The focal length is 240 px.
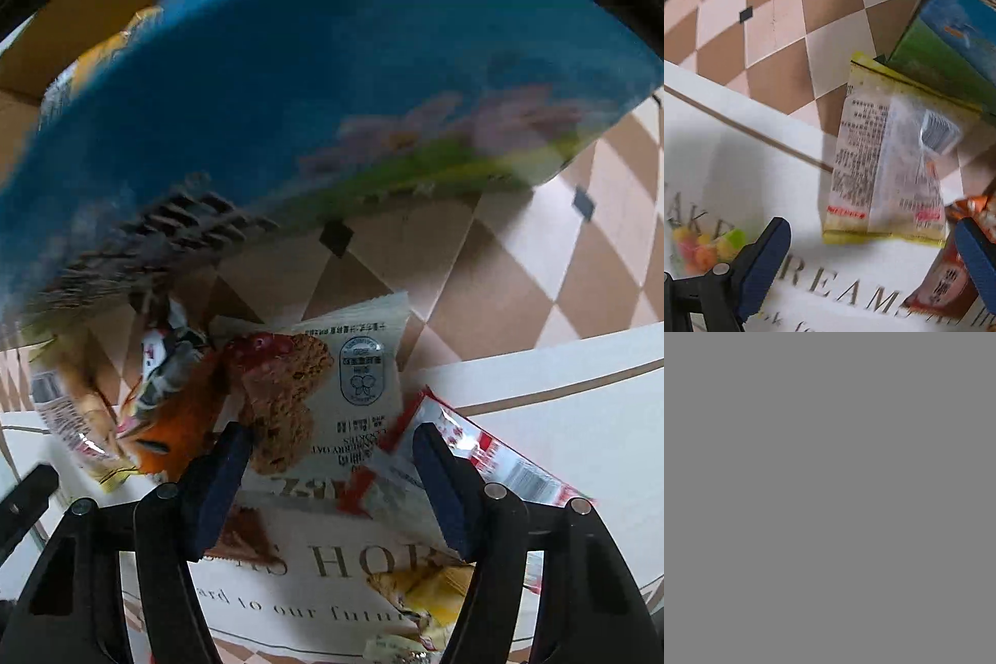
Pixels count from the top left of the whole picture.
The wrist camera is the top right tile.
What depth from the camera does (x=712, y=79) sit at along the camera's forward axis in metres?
0.179

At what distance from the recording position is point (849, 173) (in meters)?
0.150

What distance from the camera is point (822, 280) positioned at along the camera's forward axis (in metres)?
0.184

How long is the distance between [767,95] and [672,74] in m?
0.108

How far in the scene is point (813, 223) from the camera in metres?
0.182

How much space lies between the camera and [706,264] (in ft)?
0.587

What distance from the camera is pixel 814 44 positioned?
0.174 meters

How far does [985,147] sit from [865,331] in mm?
199

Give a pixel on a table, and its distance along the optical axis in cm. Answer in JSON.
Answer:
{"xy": [776, 6], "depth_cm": 17.3}

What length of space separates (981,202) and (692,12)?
31.9 centimetres

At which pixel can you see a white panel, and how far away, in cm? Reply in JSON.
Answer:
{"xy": [687, 138], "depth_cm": 18.3}

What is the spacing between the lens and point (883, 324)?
0.608ft

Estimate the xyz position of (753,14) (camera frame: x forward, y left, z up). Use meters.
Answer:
(0.174, 0.074, 0.130)

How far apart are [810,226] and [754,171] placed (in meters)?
0.060

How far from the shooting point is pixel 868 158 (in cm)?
14.8

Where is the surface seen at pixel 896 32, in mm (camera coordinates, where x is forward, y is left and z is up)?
(170, -51, 110)
